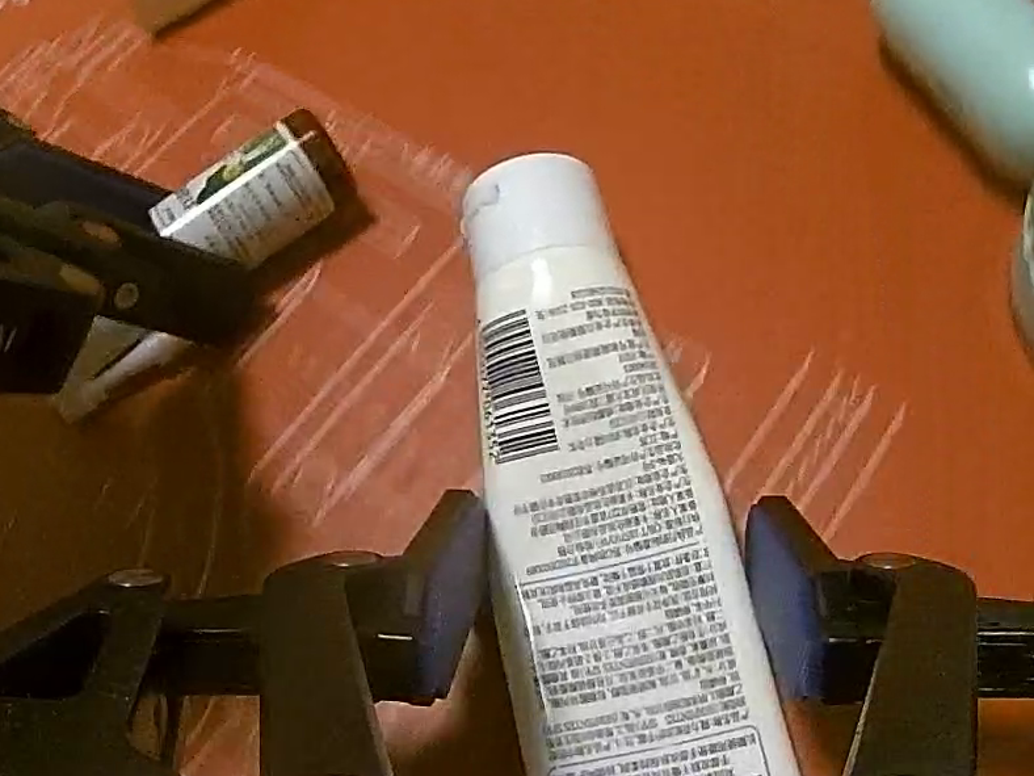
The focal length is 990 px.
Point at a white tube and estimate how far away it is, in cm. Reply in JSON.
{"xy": [637, 670], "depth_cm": 11.9}
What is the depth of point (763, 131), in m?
0.22
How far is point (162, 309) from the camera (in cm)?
16.4
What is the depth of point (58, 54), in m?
0.27
